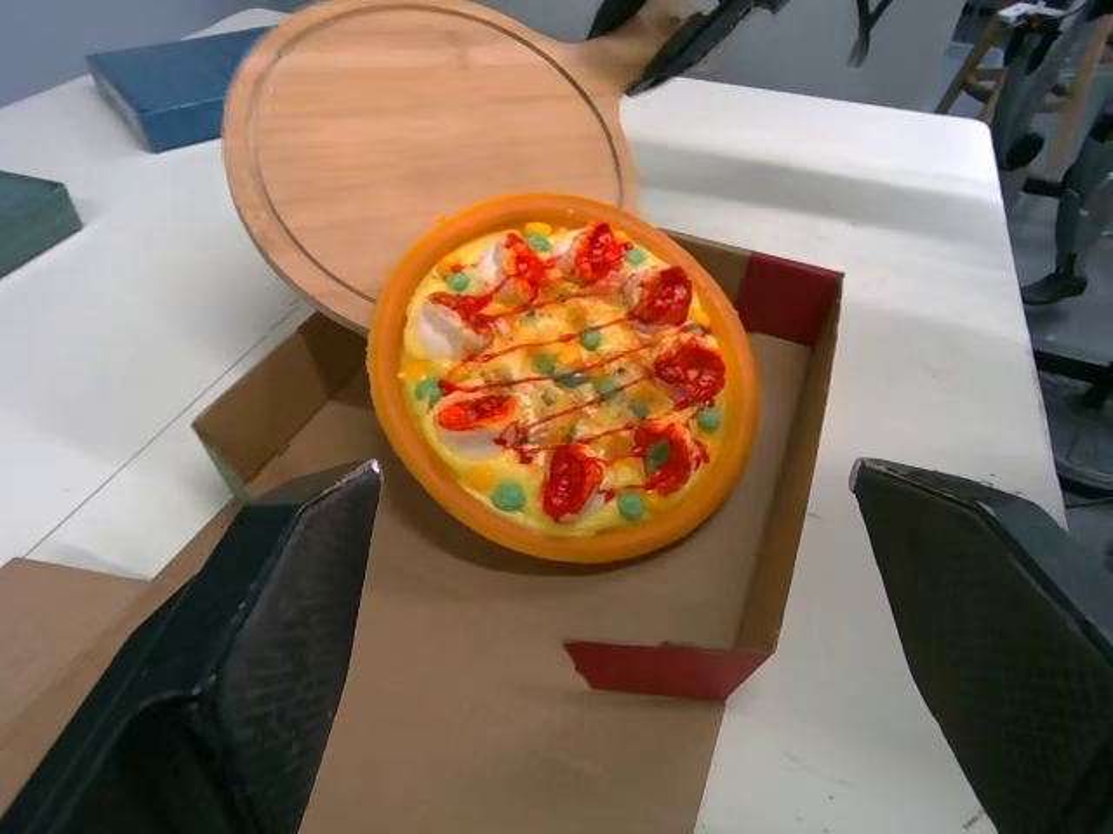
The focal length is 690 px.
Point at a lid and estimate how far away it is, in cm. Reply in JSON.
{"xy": [379, 117], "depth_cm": 31.8}
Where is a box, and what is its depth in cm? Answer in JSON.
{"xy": [473, 725], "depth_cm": 22.6}
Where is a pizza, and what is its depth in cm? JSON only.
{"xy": [562, 374], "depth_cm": 28.7}
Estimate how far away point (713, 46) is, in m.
0.36
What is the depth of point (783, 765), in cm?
22.6
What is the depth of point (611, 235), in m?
0.31
